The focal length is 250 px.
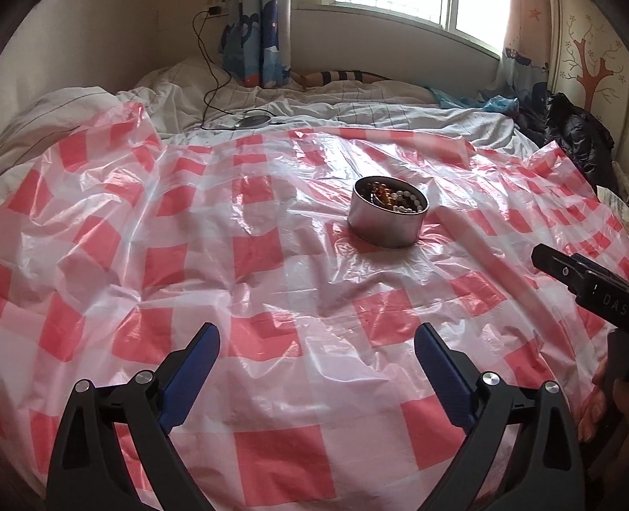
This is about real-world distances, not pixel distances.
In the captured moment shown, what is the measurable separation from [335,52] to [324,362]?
46.27 inches

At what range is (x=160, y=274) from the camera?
0.787ft

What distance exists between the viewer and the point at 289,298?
0.229 metres

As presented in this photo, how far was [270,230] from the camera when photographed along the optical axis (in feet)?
0.946

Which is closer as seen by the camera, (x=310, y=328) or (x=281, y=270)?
(x=310, y=328)

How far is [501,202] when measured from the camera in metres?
0.358

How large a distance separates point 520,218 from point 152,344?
0.549m

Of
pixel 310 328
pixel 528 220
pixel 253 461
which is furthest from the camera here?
pixel 528 220

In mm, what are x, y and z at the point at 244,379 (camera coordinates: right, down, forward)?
(-48, 84, 151)

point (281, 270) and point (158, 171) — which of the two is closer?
point (281, 270)

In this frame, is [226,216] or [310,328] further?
[226,216]

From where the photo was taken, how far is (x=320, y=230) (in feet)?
0.946

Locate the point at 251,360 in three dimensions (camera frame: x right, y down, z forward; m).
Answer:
(-0.046, 0.076, 0.168)

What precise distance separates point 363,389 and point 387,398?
0.064 ft

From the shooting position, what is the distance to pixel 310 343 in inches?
7.51

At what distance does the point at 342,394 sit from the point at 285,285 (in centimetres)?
12.0

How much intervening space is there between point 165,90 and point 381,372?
79.5 centimetres

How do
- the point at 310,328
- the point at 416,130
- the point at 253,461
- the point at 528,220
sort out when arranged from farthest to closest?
the point at 416,130 → the point at 528,220 → the point at 310,328 → the point at 253,461

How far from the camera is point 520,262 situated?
27.4cm

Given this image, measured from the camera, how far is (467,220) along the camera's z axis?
11.51 inches

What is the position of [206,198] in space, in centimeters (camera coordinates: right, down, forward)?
(-14.8, -7.8, 31.4)

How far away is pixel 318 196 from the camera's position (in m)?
0.342

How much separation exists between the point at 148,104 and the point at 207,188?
0.421m
